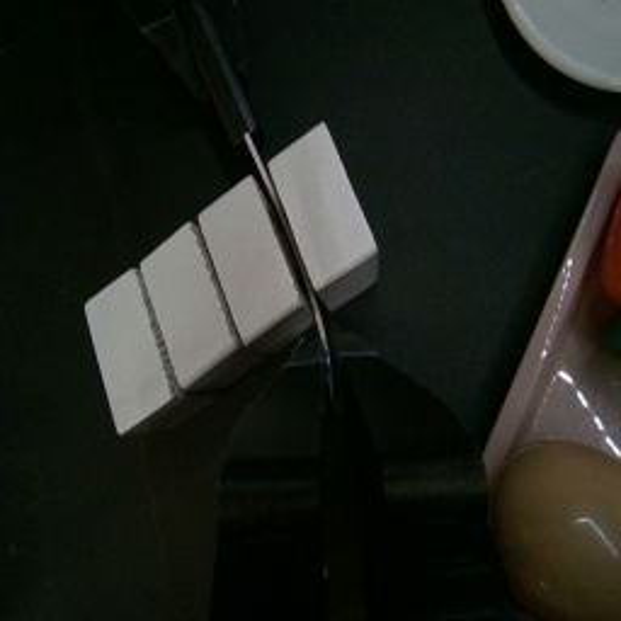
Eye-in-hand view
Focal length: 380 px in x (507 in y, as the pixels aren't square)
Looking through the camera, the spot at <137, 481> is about 6.5 in away.
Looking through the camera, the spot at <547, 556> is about 4.2 in away.
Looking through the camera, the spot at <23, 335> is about 7.3 in away.
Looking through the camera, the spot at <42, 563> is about 6.6 in away.
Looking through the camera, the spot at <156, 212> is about 7.1 in away.
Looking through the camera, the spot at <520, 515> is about 4.4 in away.
